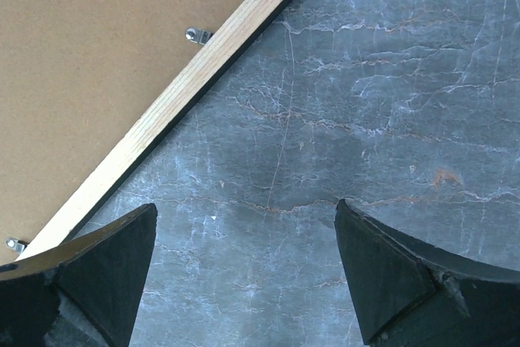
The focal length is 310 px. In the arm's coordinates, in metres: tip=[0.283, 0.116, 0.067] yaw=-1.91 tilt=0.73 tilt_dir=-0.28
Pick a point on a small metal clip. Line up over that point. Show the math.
Small metal clip: pixel (197, 35)
Where the gripper would land: (251, 186)
Gap right in the image ≈ -0.032 m
Gap up in the image ≈ 0.095 m
Image right, in the arm's axes = (cos(yaw), sin(yaw)) = (cos(-1.91), sin(-1.91)) = (-0.333, -0.943)
Image up, in the arm's axes = (-sin(yaw), cos(yaw)) = (0.943, -0.333)
Move = gap right × image right + gap up × image up = -0.032 × (-0.333, -0.943) + 0.095 × (0.943, -0.333) = (0.100, -0.001) m
Target = tip + move = (0.283, 0.116) + (0.100, -0.001) = (0.383, 0.115) m
Length of the move = √(0.100² + (-0.001)²) = 0.100 m
Lined up to begin with (within 0.02 m)? 0.100 ≥ 0.02, so no
